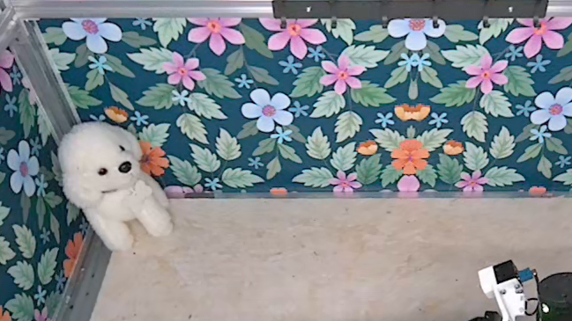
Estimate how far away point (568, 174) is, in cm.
123.6
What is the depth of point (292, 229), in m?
1.19
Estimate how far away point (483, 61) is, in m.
1.05
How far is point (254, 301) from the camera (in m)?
1.09
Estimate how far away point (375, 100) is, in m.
1.11
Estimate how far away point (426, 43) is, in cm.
102.5
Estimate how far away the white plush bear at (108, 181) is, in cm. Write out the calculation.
Actual size ≈ 22.7 cm
Edges: (81, 122), (135, 240)
Apparent size = √((135 - 81)² + (240 - 122)²) = 130 px
Focal length ≈ 650 px
Distance = focal length × actual size / apparent size = 650 × 22.7 / 130 = 113.5 cm
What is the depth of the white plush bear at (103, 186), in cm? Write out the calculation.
Actual size ≈ 12.6 cm
Edges: (69, 202), (137, 171)
Apparent size = √((137 - 69)² + (202 - 171)²) = 75 px
Distance = focal length × actual size / apparent size = 650 × 12.6 / 75 = 109.2 cm
